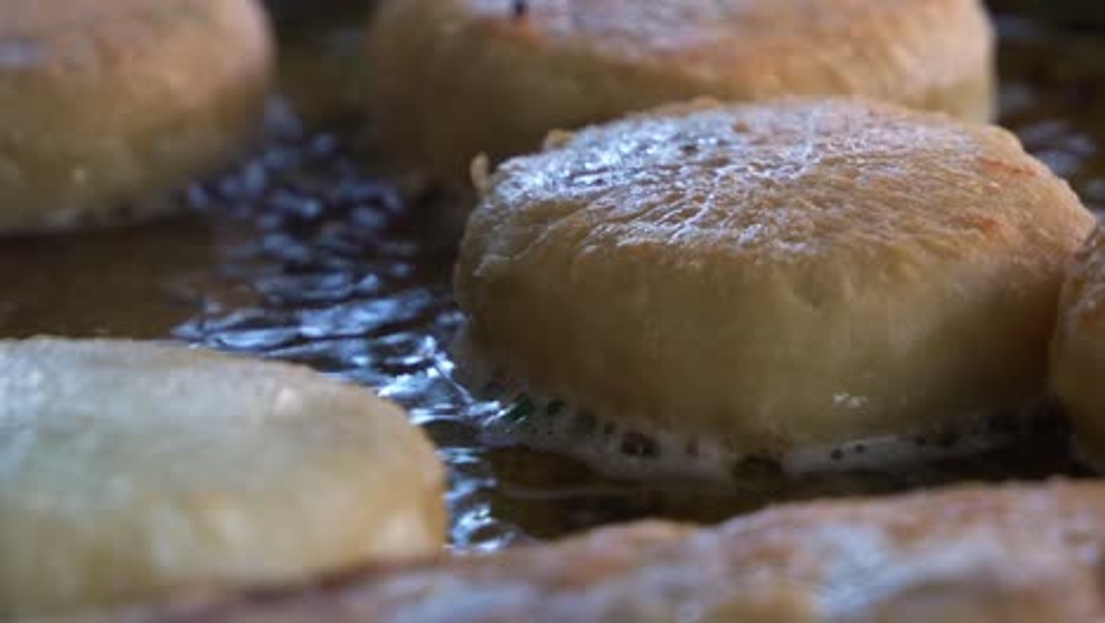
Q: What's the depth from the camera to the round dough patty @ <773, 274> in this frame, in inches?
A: About 13 inches.
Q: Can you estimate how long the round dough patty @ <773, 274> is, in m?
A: 0.08 metres end to end.
